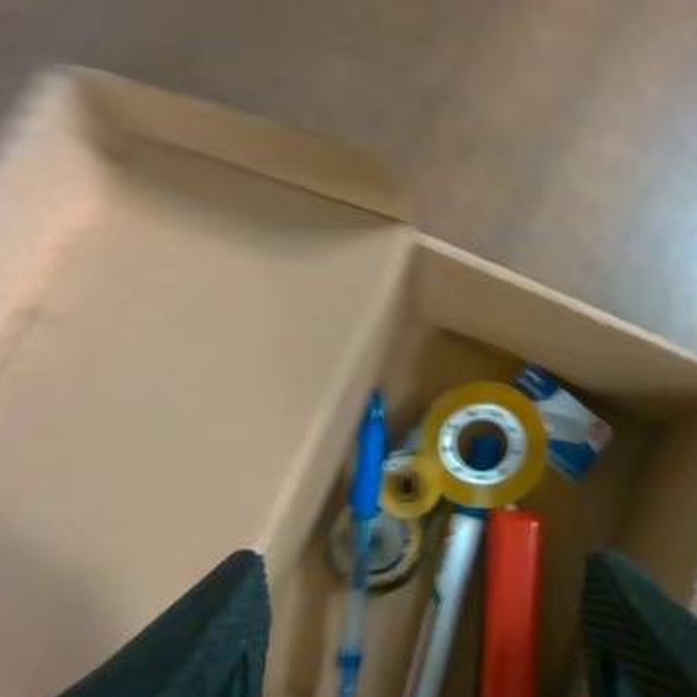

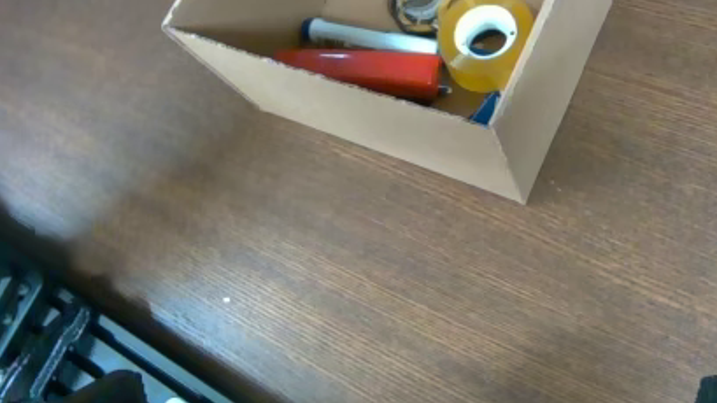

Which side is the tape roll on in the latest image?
right
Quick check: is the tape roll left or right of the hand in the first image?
right
